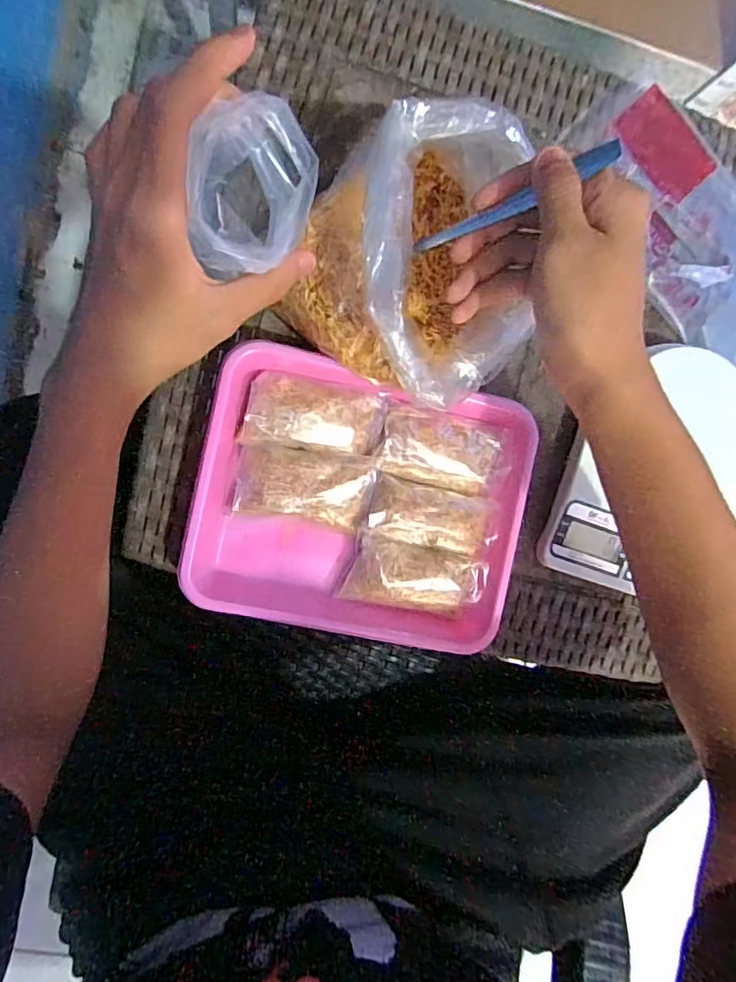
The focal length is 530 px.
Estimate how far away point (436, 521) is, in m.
0.35
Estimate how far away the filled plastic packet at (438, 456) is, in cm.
36.3
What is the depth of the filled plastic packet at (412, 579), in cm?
36.5
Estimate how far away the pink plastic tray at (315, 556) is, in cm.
36.5
